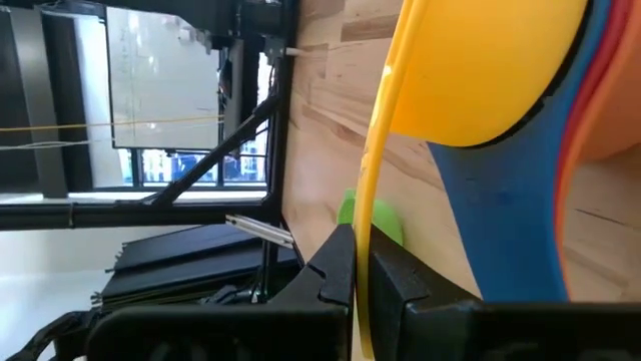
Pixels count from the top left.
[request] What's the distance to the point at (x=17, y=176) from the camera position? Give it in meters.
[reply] That's 3.01m.
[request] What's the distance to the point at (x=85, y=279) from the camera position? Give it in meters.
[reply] That's 2.84m.
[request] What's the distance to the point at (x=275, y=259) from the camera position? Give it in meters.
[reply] That's 0.71m.
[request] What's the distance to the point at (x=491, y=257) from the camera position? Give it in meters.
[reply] That's 0.11m.
